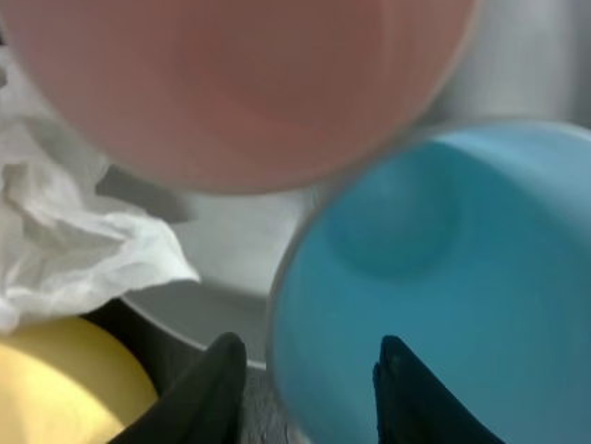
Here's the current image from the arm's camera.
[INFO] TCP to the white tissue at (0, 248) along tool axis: 0.03 meters
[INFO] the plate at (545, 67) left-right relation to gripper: Right
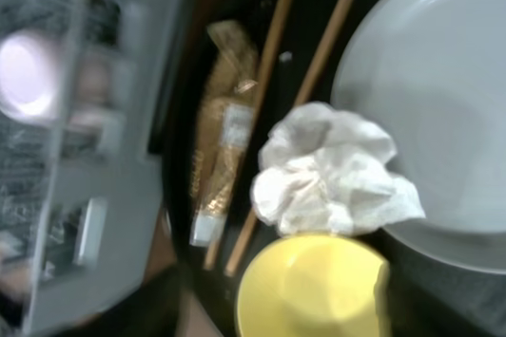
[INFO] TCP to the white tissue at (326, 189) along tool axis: 0.09 meters
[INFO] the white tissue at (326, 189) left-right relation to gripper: Right
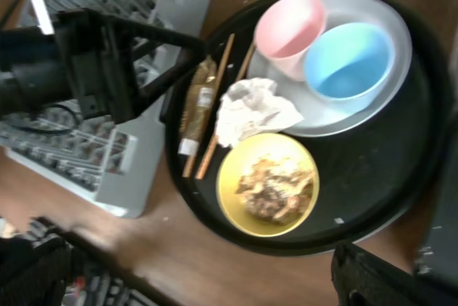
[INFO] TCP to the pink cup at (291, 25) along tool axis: 0.27 meters
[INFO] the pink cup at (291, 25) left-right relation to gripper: Right
